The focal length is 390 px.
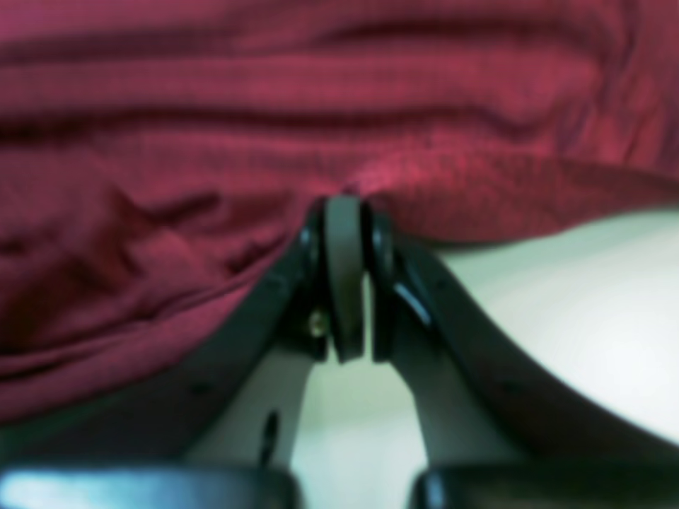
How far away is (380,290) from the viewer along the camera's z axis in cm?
9.1

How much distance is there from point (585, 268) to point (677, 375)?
0.056 m

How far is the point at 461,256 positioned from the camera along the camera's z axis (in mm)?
175

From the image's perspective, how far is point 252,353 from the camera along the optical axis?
0.211ft

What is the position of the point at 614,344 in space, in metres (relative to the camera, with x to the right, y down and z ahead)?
(0.118, 0.039, 0.159)

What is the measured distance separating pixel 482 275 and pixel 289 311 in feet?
0.390

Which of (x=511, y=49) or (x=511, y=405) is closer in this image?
(x=511, y=405)

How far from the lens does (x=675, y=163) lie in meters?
0.171

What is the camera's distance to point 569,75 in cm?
18.7

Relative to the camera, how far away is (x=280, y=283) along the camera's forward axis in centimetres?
8.4

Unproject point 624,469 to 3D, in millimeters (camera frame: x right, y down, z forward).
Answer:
(28, 21, 35)

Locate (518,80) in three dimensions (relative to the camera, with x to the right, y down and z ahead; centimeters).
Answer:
(8.7, -8.5, 18.5)

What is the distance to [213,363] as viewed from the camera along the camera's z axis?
6.3 cm

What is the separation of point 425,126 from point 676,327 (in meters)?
0.142

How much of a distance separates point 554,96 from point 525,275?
8.9cm

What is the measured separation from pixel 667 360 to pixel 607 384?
0.093ft

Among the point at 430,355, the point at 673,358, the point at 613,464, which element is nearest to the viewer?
the point at 613,464

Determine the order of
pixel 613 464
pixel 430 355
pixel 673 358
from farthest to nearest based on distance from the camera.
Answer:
pixel 673 358 → pixel 430 355 → pixel 613 464

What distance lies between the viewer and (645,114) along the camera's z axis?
0.593 feet

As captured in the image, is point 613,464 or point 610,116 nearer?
point 613,464

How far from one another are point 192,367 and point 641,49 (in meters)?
0.256

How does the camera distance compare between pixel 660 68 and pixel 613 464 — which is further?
pixel 660 68

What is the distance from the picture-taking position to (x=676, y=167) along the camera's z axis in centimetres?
17.0
